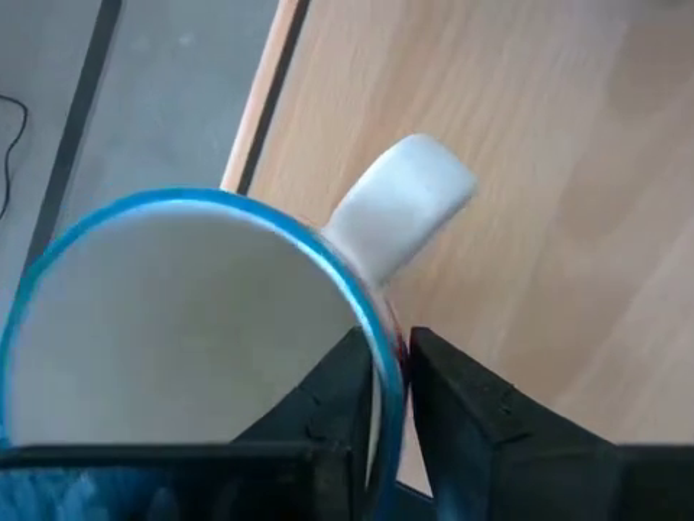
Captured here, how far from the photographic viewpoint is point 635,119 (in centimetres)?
16.5

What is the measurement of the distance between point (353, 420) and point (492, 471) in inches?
0.76

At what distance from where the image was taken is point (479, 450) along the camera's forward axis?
64 mm

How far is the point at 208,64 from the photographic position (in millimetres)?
1206

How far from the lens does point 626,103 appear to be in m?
0.166

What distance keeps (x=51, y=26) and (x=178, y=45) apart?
445mm

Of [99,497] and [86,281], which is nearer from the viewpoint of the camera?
[99,497]

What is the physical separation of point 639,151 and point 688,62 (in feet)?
0.108

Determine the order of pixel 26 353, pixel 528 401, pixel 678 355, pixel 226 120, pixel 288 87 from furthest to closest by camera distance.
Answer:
pixel 226 120, pixel 288 87, pixel 678 355, pixel 26 353, pixel 528 401

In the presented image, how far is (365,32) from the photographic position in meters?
0.194

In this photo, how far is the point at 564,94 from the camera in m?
0.172

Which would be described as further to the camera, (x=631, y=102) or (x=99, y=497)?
(x=631, y=102)

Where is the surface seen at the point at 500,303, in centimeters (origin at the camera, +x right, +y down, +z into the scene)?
(5.9, 1.6, 17.8)

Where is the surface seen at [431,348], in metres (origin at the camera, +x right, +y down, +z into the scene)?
(0.017, 0.017, 0.092)

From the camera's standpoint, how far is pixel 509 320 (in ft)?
0.579

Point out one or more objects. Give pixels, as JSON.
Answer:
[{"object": "handle", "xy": [398, 203]}]

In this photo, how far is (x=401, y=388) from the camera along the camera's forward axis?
86 millimetres
